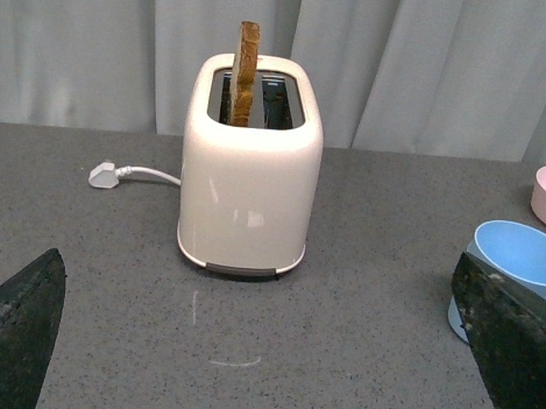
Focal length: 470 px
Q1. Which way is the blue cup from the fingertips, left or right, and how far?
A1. The horizontal offset in the image from the tool tip to the blue cup is 278 millimetres to the right.

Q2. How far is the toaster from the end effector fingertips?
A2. Distance from the claw tips to the toaster is estimated at 305 millimetres.

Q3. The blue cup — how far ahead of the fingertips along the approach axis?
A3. Moving straight along its axis, the tool tip reaches the level of the blue cup after 256 millimetres.

